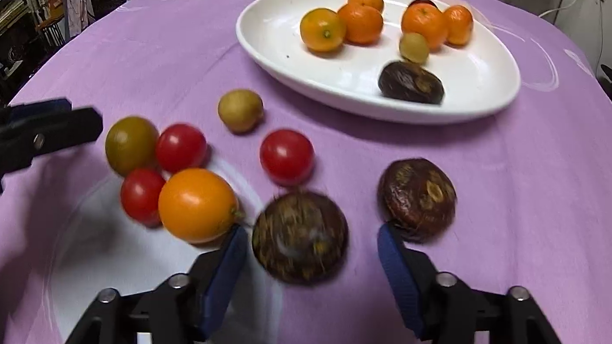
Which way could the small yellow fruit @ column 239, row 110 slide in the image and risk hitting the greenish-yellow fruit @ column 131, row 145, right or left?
left
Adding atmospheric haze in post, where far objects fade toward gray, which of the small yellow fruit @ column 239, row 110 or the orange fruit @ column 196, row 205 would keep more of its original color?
the orange fruit
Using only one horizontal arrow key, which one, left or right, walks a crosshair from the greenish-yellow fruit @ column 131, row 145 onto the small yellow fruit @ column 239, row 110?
right
